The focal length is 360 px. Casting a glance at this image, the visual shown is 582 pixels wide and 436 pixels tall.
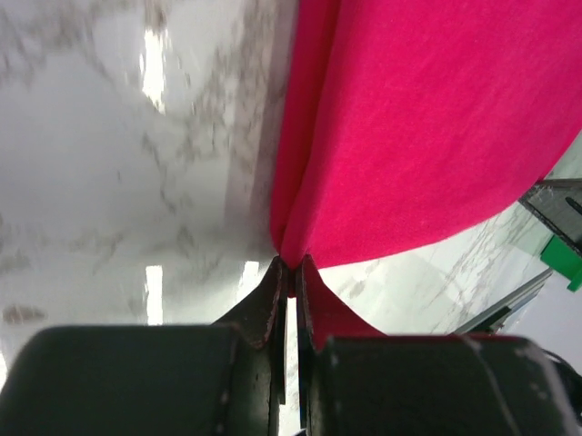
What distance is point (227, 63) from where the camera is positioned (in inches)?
3.77

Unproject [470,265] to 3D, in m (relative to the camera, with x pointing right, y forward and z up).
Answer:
(0.167, 0.339, -0.044)

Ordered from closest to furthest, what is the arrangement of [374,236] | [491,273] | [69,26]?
[69,26] < [374,236] < [491,273]

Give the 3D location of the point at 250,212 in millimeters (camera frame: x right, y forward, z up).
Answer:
(-17, 130, 3)

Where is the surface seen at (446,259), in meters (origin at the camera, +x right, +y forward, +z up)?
(0.121, 0.286, -0.032)

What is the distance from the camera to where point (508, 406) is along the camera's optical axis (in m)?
0.030

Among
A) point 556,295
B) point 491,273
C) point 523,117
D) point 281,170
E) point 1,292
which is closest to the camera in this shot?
point 1,292

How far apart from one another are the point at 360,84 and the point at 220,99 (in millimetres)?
48

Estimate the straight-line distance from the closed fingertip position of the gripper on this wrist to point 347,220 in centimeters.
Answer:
3.2

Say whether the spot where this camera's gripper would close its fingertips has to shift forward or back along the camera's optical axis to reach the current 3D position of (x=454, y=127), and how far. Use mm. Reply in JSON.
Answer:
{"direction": "forward", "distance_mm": 18}

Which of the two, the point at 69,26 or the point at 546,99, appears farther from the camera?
the point at 546,99

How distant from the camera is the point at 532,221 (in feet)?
1.282

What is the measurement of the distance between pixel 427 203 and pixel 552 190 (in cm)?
14.3

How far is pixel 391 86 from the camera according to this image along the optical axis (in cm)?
13.0

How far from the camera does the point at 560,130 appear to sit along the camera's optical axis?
247 millimetres

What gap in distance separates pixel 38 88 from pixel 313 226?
0.092 metres

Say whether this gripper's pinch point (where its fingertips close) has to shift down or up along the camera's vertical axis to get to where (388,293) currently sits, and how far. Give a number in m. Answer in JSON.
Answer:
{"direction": "down", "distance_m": 0.034}

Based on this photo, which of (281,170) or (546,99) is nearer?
(281,170)

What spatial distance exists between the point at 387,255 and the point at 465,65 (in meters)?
0.100

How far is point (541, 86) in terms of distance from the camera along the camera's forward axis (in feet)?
0.644

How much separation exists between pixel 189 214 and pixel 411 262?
0.582 ft

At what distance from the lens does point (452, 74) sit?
0.478 ft

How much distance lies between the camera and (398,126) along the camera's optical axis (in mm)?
144

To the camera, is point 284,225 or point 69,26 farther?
point 284,225

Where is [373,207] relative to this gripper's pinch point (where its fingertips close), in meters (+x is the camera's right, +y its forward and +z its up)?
(0.037, 0.015, 0.024)

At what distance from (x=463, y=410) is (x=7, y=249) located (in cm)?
10.4

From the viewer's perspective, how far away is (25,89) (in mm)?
73
